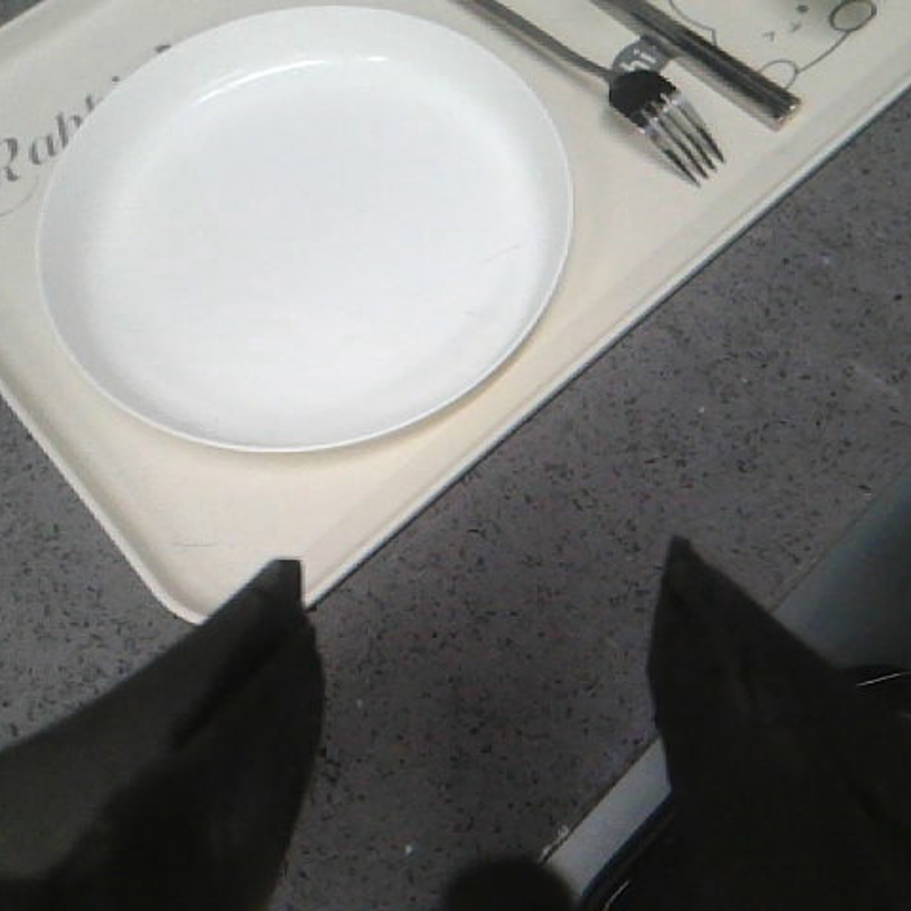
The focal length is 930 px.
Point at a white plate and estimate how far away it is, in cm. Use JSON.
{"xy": [308, 223], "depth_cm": 33.9}
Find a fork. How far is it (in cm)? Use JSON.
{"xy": [646, 95], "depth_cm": 33.8}
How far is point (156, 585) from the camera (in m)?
0.277
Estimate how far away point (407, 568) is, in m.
0.288
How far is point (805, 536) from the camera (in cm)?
28.7
